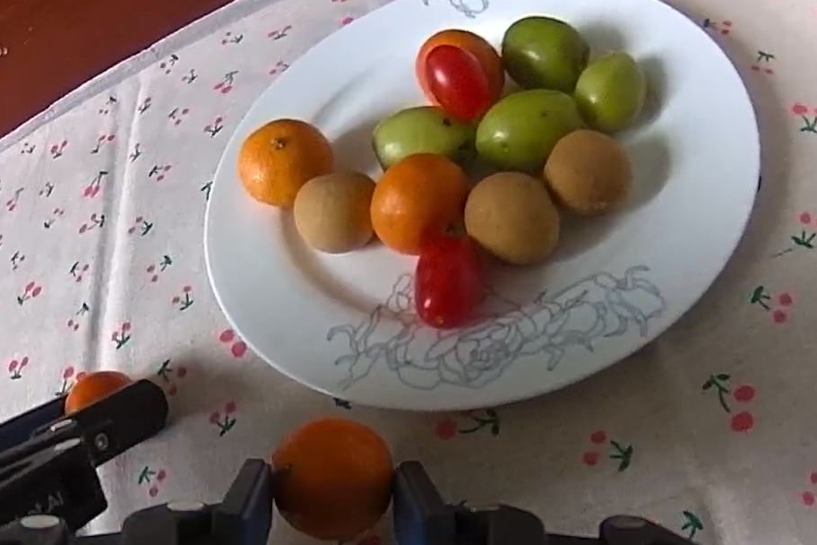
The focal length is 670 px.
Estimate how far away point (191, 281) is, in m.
0.264
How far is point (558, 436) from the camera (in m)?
0.170
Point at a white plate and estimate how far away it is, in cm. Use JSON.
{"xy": [335, 321], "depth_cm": 21.1}
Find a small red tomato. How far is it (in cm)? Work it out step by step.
Location: (450, 285)
Edges: (415, 283), (482, 278)
Span in the image = √((482 - 415)² + (283 - 278)²) = 67 px
Actual span ≈ 2.0 cm
Depth = focal length · actual span / span in the image = 670 · 2.0 / 67 = 20.0 cm
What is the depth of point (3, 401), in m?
0.279
